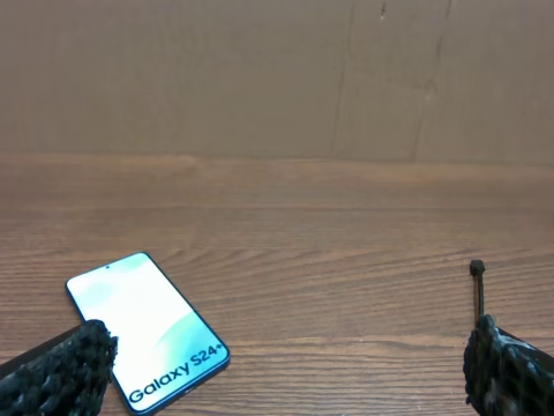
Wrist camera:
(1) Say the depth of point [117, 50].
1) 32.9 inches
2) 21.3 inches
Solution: 2
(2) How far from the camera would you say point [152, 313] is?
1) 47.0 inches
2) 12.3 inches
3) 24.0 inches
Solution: 2
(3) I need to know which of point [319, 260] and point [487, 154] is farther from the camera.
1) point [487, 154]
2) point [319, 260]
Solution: 1
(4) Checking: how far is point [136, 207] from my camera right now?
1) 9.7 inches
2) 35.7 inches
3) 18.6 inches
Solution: 3
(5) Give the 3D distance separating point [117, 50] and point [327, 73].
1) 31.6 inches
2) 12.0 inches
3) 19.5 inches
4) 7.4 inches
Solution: 2
